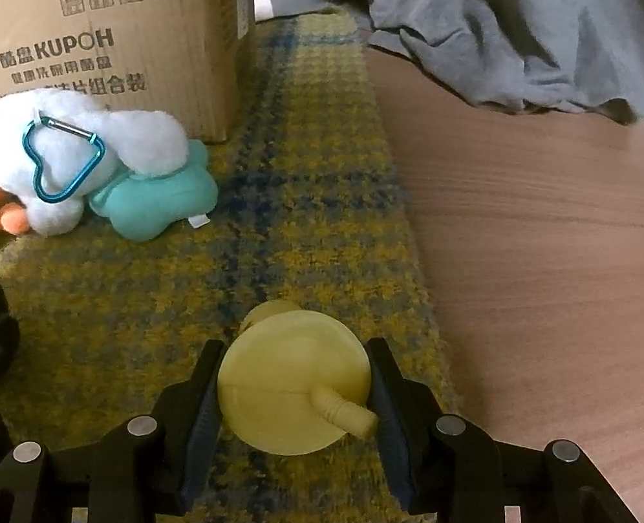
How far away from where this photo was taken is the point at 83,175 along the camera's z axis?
0.166 m

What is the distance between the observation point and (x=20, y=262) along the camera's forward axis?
0.190 m

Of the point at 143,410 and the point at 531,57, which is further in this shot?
the point at 531,57

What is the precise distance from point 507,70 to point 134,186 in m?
0.301

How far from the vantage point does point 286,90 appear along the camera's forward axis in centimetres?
31.6

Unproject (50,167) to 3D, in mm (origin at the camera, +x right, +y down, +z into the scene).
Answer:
(-129, -44, 155)

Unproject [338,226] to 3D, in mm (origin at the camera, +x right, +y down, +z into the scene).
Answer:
(9, -19, 214)

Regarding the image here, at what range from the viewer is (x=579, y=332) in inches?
7.20

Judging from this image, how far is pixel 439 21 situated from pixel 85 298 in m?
0.412

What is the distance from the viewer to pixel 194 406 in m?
0.080

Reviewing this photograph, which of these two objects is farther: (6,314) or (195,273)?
(195,273)

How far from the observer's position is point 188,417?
2.99 inches

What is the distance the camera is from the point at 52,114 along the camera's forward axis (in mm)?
151

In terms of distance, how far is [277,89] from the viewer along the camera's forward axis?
318 mm

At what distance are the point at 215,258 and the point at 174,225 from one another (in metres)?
0.037

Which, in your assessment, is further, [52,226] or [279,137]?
[279,137]

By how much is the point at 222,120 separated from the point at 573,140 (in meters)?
0.310

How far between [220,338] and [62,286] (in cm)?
9.7

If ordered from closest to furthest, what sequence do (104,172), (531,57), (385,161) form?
1. (104,172)
2. (385,161)
3. (531,57)

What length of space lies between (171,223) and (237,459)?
0.135 m

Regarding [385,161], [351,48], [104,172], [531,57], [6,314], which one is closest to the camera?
[6,314]

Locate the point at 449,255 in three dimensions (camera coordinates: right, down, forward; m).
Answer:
(0.070, -0.003, 0.213)

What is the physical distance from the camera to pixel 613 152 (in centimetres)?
30.4
